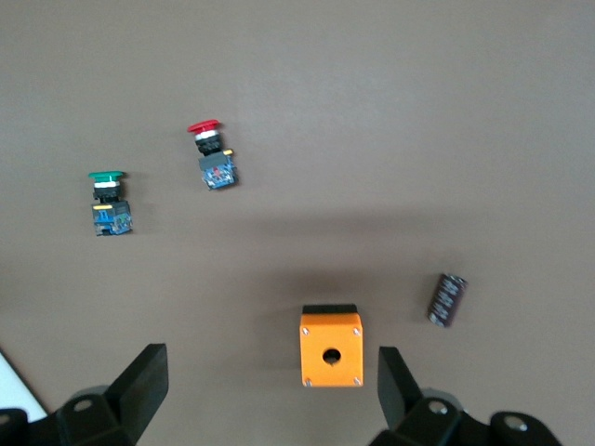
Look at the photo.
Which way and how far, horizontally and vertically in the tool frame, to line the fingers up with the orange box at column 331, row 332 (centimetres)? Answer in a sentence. Move 5.0 cm to the right and 9.5 cm down.
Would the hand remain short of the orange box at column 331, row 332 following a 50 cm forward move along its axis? no
